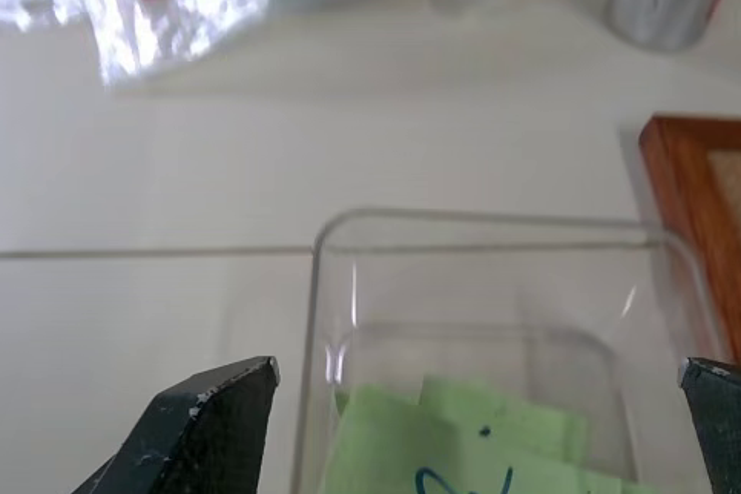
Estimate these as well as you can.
Would a gripper starting at the right edge of the image have more or less risk of hitting the green note than one at the left edge?
Answer:
more
Swinging the camera right or left would put the green note farther from the centre of view. Which is it?
Answer:
left
